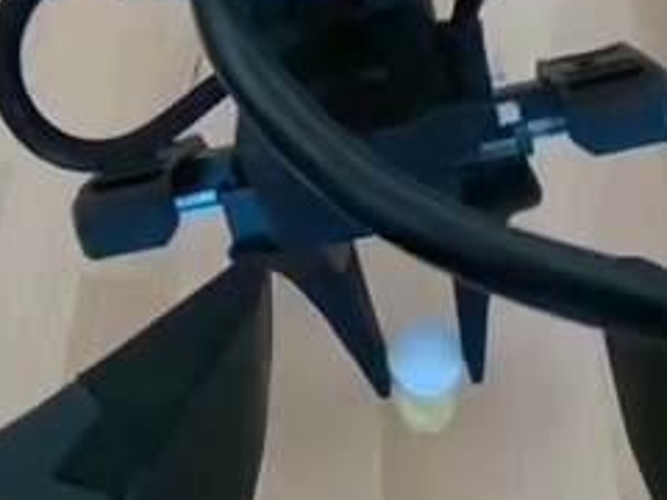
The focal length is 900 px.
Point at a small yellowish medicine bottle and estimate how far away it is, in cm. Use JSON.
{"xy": [423, 354], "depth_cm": 30.1}
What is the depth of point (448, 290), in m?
0.410
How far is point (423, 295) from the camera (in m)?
0.408
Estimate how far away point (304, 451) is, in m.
0.372
